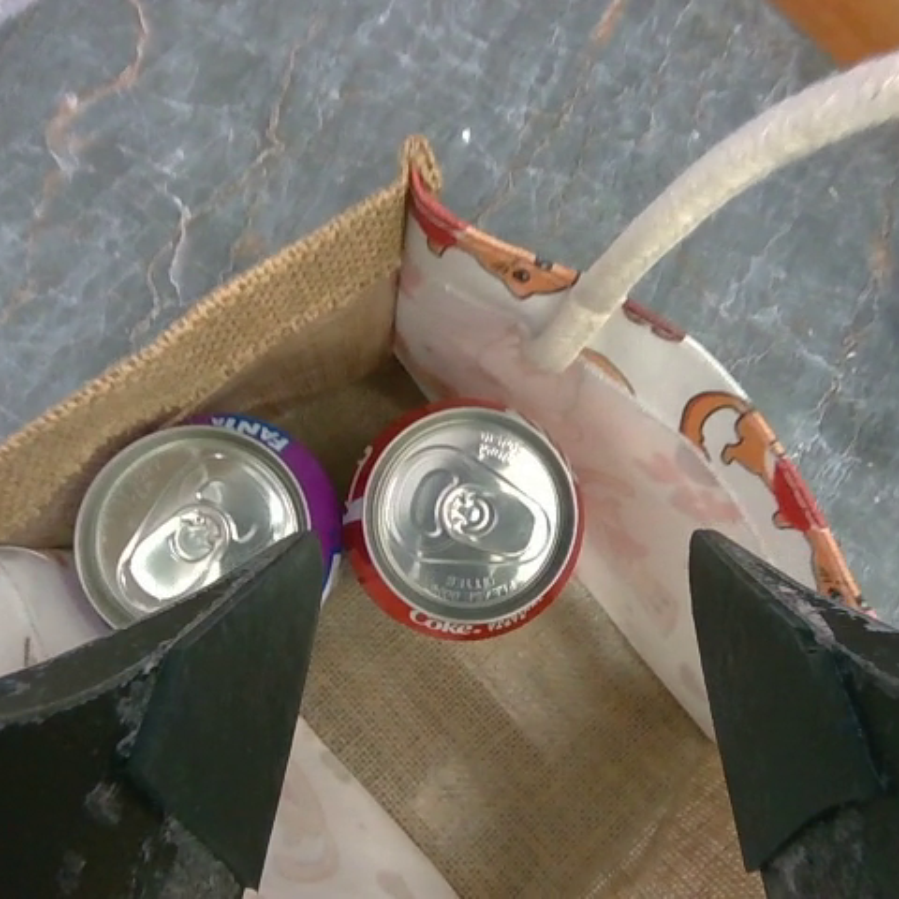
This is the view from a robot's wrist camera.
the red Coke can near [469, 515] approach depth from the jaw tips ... 0.022m
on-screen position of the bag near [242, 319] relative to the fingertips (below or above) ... above
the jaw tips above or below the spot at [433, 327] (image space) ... below
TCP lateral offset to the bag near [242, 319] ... 0.054m left
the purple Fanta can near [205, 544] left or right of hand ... left
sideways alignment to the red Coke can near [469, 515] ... 0.008m left
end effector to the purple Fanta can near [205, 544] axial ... 0.012m
